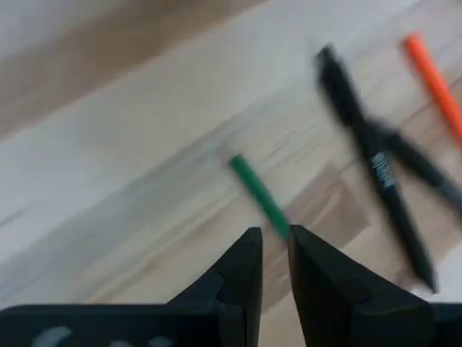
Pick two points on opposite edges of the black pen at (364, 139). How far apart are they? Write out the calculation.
Actual size ≈ 14.1 cm
Edge pixels: (320, 51), (435, 281)
Size in the image = √((435 − 320)² + (281 − 51)²) = 257 px
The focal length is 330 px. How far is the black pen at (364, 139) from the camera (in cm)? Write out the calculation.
Depth = focal length × actual size / size in the image = 330 × 14.1 / 257 = 18.1 cm
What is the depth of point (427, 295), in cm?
18.1
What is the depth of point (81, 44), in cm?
14.9
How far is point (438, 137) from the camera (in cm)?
19.4
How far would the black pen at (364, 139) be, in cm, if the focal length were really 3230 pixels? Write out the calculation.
Depth = focal length × actual size / size in the image = 3230 × 14.1 / 257 = 177.2 cm
